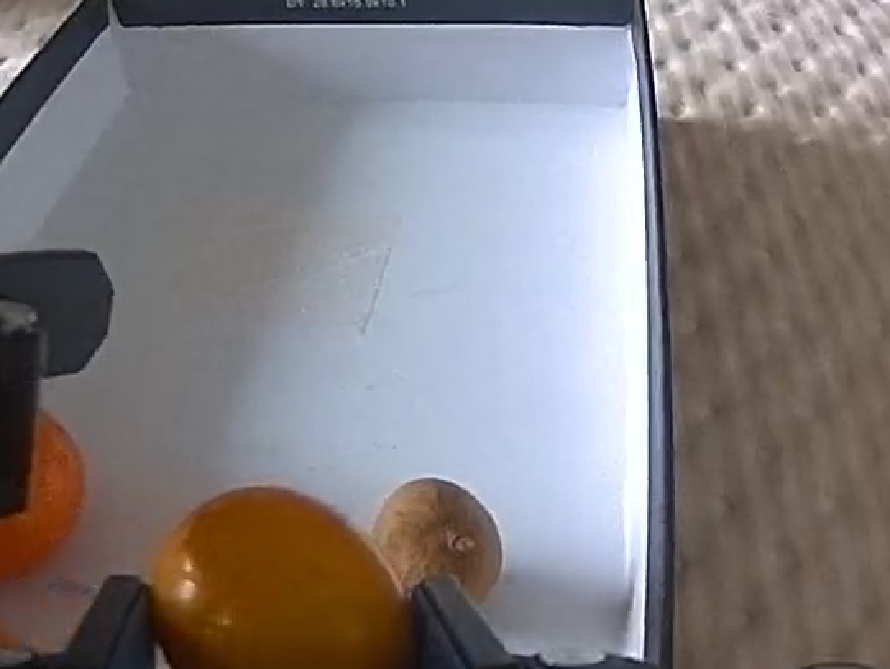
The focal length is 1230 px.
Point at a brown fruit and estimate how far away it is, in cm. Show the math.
Pixel: (432, 525)
Endpoints: (373, 525), (502, 548)
Apparent size = √((502 - 373)² + (548 - 525)²) = 131 px
True size ≈ 2.3 cm
Distance from the camera = focal length · true size / apparent size = 1230 · 2.3 / 131 = 21.6 cm
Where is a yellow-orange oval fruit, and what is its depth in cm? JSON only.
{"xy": [276, 613], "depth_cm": 12.8}
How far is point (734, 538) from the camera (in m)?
0.23
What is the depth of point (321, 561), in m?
0.13
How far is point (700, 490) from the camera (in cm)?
24.3
